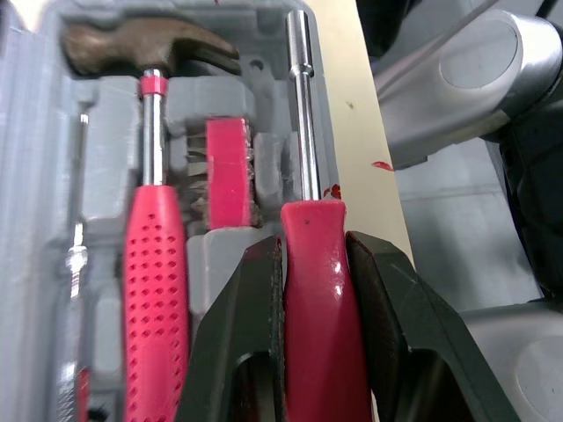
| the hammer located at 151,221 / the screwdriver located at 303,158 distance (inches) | 2.3 |
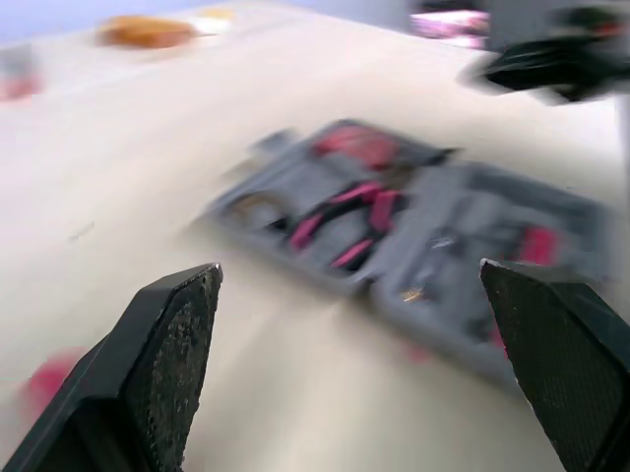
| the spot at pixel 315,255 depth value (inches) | 9.2 |
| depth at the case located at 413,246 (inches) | 9.6 |
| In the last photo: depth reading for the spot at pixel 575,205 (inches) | 11.5 |
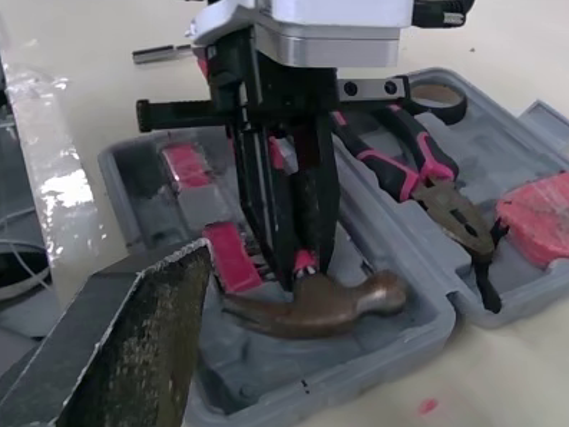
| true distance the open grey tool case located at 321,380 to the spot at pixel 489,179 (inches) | 6.4 |
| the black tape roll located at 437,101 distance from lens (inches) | 14.6 |
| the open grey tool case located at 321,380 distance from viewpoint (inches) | 8.4 |
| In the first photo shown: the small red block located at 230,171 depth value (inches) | 5.2 |
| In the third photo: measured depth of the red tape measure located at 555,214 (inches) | 10.8 |
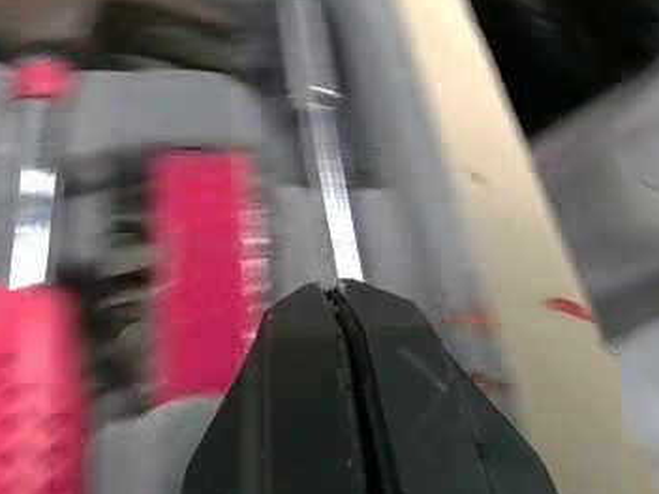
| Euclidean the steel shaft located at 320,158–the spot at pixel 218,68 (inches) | 1.2 |
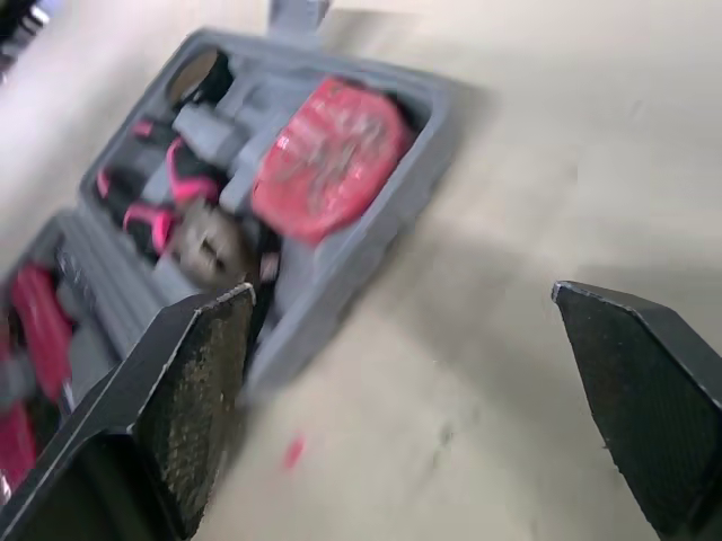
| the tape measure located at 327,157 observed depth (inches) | 6.0 |
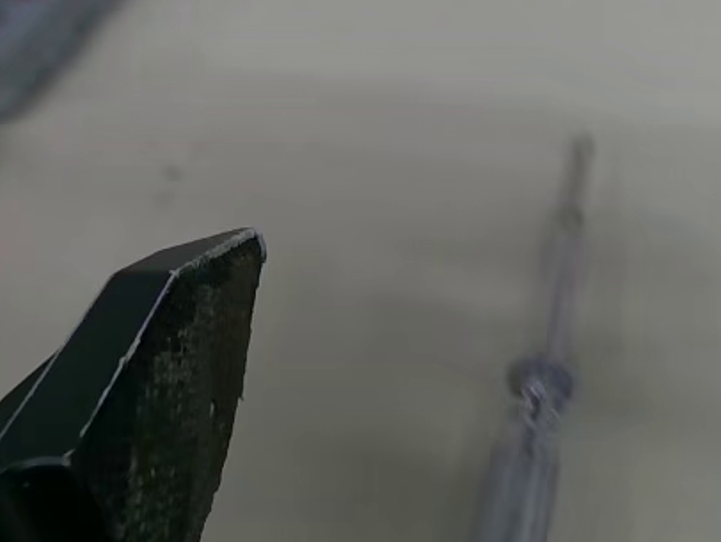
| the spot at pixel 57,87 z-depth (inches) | 8.3 |
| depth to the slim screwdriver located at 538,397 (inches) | 5.3 |
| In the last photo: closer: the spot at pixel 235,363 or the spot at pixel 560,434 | spot at pixel 235,363 |
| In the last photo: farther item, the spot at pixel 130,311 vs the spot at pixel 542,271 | spot at pixel 542,271 |
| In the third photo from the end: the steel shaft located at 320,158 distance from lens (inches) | 5.3 |
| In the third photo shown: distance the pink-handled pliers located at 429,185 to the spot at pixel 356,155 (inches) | 1.9 |
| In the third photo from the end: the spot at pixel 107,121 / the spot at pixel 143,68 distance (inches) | 0.9 |
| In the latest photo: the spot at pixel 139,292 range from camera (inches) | 2.8 |
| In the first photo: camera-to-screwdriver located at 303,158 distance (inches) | 4.9 |
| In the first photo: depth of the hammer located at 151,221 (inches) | 4.9 |
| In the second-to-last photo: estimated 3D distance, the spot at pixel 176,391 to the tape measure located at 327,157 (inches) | 4.2 |
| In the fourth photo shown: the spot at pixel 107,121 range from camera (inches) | 5.0 |
